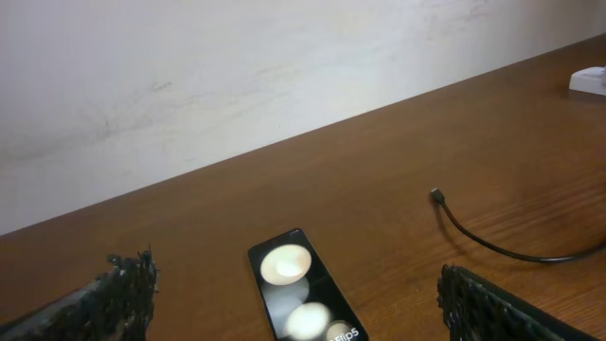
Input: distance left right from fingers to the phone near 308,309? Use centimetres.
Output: 0.5 centimeters to the right.
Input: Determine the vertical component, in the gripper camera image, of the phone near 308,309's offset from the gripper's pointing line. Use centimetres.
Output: 16.6 centimeters down.
